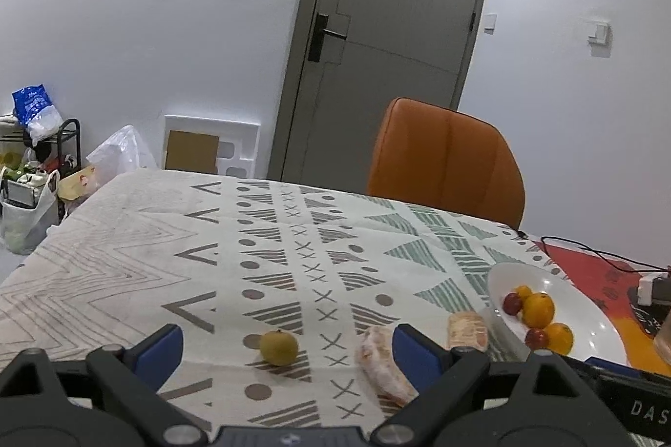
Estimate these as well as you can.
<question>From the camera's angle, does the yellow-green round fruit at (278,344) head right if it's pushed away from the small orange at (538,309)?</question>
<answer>no</answer>
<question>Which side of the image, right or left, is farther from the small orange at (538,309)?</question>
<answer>left</answer>
